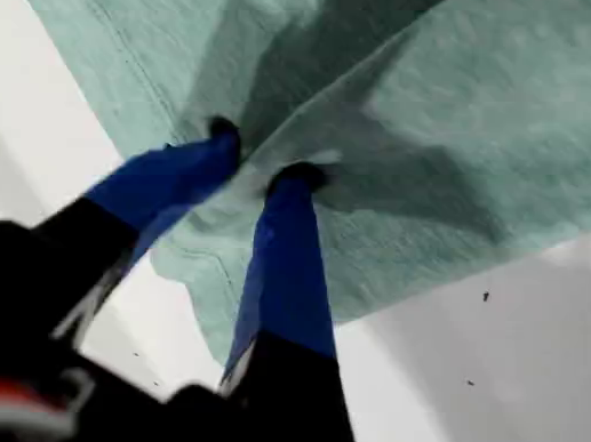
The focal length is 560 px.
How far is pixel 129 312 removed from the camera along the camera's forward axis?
0.23 m

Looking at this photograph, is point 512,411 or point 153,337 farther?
point 153,337

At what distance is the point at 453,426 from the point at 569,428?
0.03 meters

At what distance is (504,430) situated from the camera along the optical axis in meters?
0.16

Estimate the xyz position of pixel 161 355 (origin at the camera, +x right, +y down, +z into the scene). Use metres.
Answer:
(-0.056, 0.056, 0.232)

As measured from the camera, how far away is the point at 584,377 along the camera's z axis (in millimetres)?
145

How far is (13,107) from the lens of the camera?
205 millimetres

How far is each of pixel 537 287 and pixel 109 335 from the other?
17.8 cm

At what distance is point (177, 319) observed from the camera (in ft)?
0.71

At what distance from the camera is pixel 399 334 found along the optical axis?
16.7 cm

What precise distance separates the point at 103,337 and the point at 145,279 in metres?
0.05

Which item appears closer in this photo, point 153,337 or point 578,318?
point 578,318

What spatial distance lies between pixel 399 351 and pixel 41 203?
0.493 ft

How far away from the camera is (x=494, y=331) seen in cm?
15.3

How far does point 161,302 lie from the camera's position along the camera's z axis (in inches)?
8.53

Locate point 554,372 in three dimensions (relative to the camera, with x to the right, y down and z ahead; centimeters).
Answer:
(6.6, 3.9, 14.9)

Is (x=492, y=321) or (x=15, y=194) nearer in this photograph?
(x=492, y=321)

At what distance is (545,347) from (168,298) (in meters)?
0.13

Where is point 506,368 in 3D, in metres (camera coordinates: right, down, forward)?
(0.056, 0.039, 0.154)

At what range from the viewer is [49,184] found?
21.4cm
